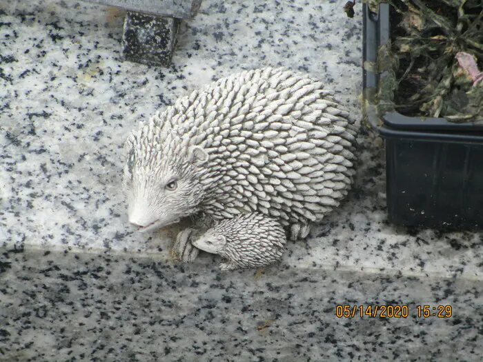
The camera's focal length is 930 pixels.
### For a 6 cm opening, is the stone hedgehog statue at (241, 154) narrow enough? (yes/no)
No

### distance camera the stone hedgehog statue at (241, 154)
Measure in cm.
70.1 cm

